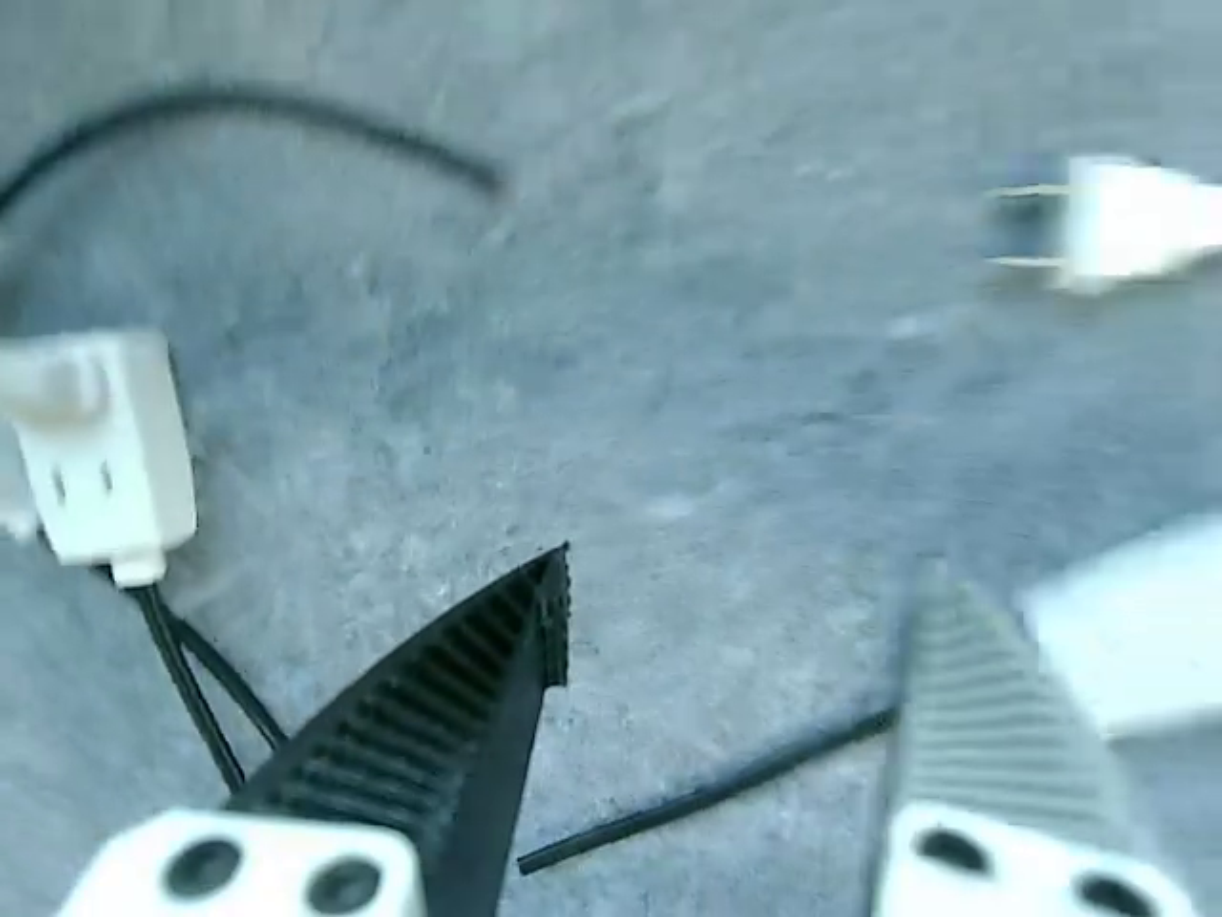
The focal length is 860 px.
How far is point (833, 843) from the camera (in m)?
0.205
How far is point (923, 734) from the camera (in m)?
0.090
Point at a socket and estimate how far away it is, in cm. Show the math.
Pixel: (104, 449)
Edge pixels: (76, 333), (122, 585)
Span in the image = √((122 − 76)² + (585 − 333)²) = 256 px
Physical span ≈ 5.8 cm
Depth = focal length × physical span ÷ span in the image = 860 × 5.8 ÷ 256 = 19.5 cm
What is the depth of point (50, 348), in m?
0.185
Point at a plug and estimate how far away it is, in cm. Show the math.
Pixel: (1117, 222)
Edge pixels: (1104, 155), (1104, 289)
Span in the image = 289 − 155 = 134 px
Physical span ≈ 2.5 cm
Depth = focal length × physical span ÷ span in the image = 860 × 2.5 ÷ 134 = 16.0 cm
